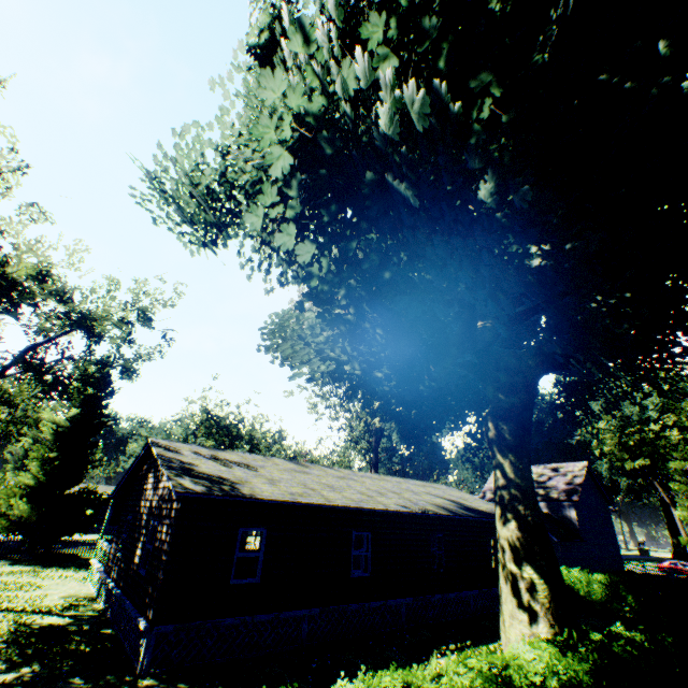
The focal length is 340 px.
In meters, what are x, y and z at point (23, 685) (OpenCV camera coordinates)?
(-7.77, 8.26, 8.33)

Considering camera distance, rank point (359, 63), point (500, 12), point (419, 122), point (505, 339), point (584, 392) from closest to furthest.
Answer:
point (419, 122)
point (359, 63)
point (500, 12)
point (505, 339)
point (584, 392)

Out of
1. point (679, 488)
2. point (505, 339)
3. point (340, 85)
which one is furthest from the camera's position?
point (679, 488)

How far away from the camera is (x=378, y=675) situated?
5.56 metres

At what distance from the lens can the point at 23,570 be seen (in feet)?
69.3

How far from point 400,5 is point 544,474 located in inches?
1837

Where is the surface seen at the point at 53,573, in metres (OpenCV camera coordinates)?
(-17.82, 14.06, 21.08)

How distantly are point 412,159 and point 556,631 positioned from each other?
12.3 metres

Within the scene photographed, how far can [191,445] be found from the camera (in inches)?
631

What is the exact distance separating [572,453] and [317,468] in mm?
82197

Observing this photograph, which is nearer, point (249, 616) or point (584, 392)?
point (249, 616)

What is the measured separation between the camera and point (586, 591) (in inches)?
832

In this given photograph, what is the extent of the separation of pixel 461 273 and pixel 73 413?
111 ft

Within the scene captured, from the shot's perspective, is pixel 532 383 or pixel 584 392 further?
pixel 584 392

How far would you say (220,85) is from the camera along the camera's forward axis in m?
9.83

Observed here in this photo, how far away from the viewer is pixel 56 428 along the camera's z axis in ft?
94.7

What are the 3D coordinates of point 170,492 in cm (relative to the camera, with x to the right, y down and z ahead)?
(-612, 524, 1212)

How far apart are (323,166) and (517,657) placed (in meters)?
11.4

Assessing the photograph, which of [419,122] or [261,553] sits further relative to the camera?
[261,553]

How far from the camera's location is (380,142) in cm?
505

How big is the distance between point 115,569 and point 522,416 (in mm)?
18097

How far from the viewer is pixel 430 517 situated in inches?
687

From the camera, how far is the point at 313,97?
240 inches
